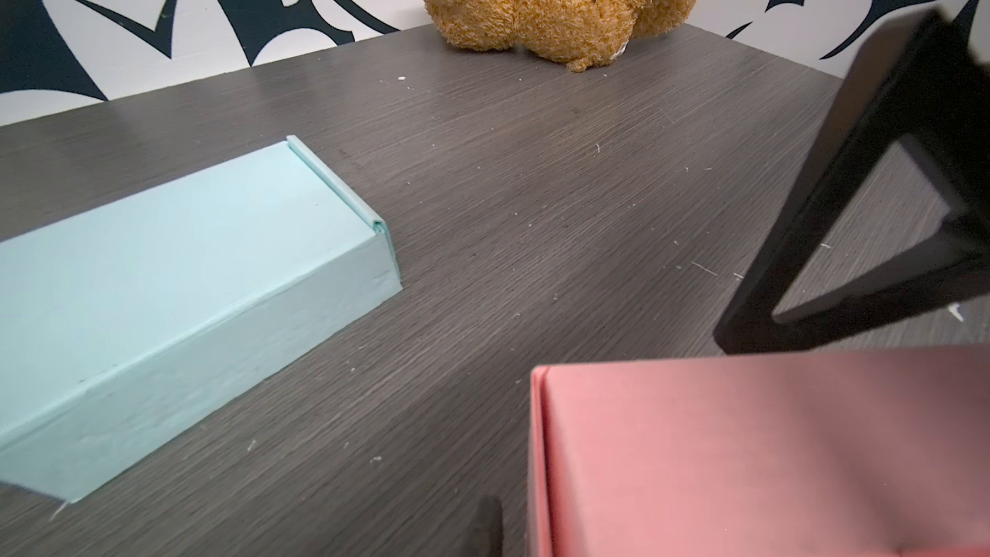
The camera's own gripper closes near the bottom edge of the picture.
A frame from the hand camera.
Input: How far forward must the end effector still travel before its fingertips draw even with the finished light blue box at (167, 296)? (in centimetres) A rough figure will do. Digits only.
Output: 8
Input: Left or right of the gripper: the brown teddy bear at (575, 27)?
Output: right
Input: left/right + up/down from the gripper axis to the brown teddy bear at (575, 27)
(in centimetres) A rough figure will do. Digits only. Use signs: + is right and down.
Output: 5, -15
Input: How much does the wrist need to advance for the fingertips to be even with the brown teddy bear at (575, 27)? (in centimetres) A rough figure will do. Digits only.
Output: 36
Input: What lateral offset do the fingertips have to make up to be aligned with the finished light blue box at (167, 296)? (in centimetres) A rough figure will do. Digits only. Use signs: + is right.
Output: -14
